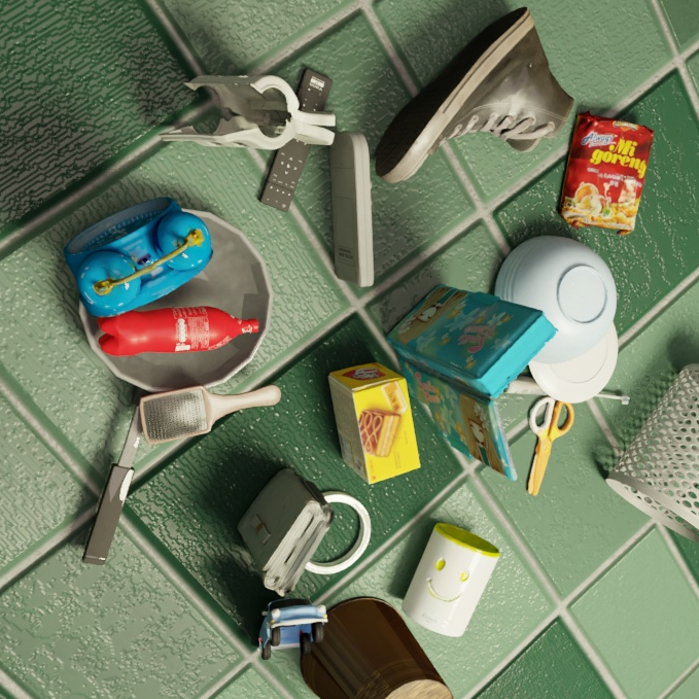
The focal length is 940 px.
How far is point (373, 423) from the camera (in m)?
0.976
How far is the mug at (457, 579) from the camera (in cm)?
109.6
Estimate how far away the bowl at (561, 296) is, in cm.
107.7
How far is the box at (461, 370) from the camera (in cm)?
95.8
